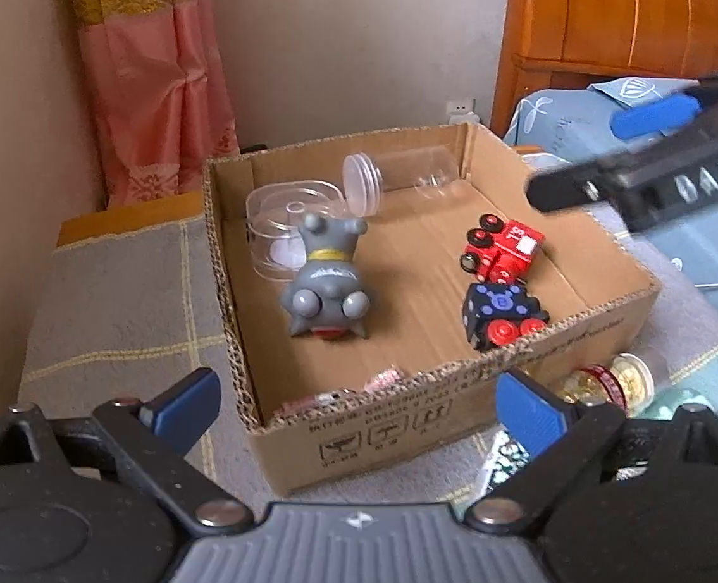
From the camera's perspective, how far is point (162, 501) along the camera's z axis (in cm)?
6.4

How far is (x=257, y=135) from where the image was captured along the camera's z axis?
107.8 cm

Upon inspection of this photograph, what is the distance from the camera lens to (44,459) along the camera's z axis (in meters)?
0.066

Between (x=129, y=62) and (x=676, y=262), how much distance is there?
0.928 m

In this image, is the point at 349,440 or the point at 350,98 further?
the point at 350,98

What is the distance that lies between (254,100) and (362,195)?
78.0 centimetres

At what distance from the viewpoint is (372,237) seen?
379 millimetres

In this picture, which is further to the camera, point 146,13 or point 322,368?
point 146,13

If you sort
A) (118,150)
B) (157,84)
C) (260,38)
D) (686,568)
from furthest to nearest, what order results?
(260,38) → (118,150) → (157,84) → (686,568)

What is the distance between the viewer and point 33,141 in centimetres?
44.6

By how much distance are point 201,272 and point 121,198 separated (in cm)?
46.2

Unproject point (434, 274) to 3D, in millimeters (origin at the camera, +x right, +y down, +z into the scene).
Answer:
(55, -12, 346)

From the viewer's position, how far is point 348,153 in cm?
39.0

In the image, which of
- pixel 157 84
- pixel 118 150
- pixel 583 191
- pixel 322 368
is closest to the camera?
pixel 583 191

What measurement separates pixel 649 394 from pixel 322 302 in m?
0.210

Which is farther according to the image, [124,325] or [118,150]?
[118,150]

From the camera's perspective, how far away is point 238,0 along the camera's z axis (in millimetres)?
846

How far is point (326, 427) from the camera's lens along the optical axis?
198 mm

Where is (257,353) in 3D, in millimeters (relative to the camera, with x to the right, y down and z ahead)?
(-63, 39, 286)

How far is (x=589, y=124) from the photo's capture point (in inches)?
34.13

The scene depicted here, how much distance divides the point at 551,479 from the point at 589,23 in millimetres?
1190

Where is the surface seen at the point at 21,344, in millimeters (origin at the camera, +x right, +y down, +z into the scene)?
(-328, 57, 373)

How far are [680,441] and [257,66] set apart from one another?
1.078 meters
